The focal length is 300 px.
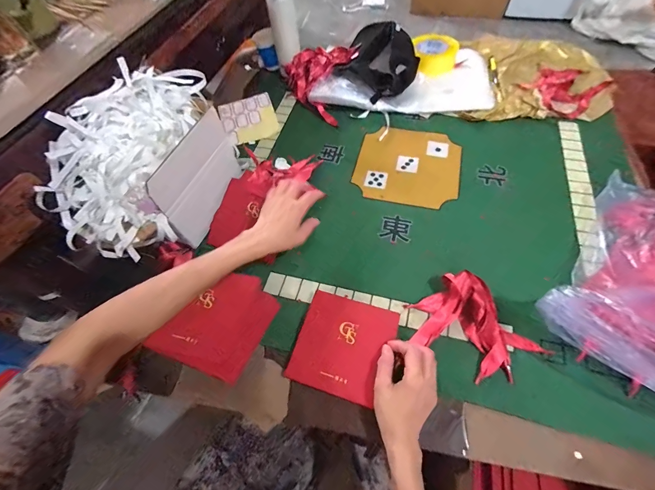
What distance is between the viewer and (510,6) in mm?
1717

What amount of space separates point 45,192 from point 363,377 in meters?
0.523

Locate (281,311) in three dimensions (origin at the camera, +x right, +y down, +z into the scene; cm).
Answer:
(-7.6, 11.1, 50.2)

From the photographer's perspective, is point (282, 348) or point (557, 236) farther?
point (557, 236)

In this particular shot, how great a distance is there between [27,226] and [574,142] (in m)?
1.000

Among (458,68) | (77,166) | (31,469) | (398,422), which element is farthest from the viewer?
(458,68)

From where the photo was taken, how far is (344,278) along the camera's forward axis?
594mm

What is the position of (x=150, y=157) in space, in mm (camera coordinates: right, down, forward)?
(-260, -129, 444)

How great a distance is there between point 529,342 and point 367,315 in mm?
238

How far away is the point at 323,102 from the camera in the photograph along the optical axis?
722mm

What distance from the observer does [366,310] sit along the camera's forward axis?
474 mm

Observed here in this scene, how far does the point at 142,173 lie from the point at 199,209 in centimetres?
14.3

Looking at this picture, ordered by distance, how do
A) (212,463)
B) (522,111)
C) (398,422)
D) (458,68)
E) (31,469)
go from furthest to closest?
(458,68), (522,111), (212,463), (398,422), (31,469)

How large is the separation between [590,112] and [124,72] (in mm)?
913

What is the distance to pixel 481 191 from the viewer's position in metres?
0.593

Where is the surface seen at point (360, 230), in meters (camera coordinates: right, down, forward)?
(0.065, -0.029, 0.599)

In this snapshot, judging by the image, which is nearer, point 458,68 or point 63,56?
point 63,56

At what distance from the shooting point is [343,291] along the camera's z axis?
515mm

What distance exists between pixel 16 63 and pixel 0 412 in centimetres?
49.4

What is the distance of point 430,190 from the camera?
609mm

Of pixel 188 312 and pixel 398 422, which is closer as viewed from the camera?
pixel 398 422

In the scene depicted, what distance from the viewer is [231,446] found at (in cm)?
51.1

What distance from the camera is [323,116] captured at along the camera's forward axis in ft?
2.368
